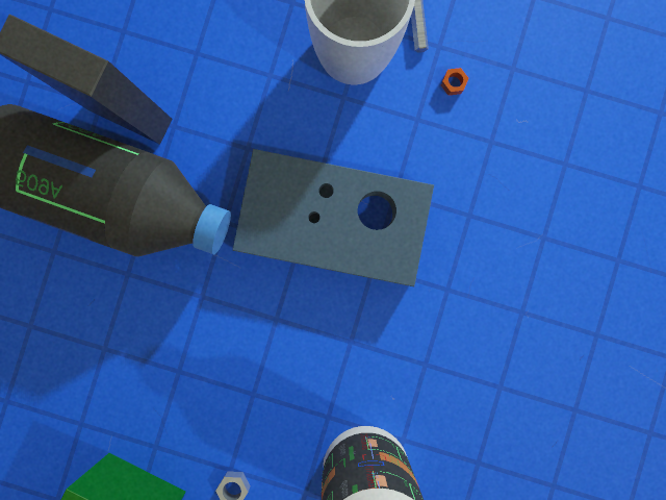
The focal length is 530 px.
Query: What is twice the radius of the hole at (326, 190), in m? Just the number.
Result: 0.010
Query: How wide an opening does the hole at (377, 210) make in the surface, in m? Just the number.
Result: 0.026
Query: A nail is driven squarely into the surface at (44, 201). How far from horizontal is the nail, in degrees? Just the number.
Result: 57
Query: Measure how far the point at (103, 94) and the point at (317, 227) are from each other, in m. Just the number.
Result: 0.150
